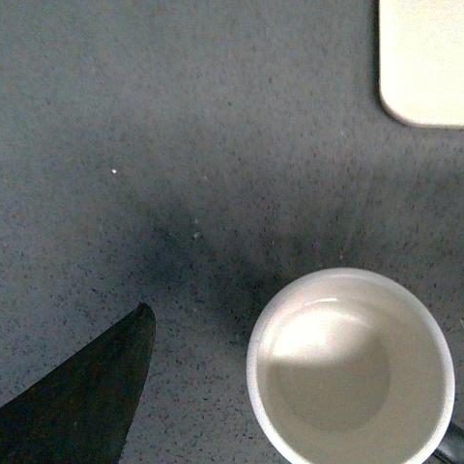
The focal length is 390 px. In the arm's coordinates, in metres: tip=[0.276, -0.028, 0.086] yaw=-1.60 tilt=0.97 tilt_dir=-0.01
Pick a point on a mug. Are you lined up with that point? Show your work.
Mug: at (349, 369)
Going straight down, the gripper lands at: (290, 379)
Error right in the image ≈ 0.038 m
Error up in the image ≈ 0.006 m
Image right, in the arm's axes = (cos(yaw), sin(yaw)) = (cos(-1.60), sin(-1.60)) = (-0.029, -1.000)
Image up, in the arm's axes = (-sin(yaw), cos(yaw)) = (1.000, -0.029)
Move = error right × image right + error up × image up = 0.038 × (-0.029, -1.000) + 0.006 × (1.000, -0.029) = (0.005, -0.038) m
New position = tip + move = (0.276, -0.028) + (0.005, -0.038) = (0.281, -0.066) m
Length of the move = √(0.005² + (-0.038)²) = 0.038 m
Lined up (within 0.02 m)? 0.038 ≥ 0.02, so no
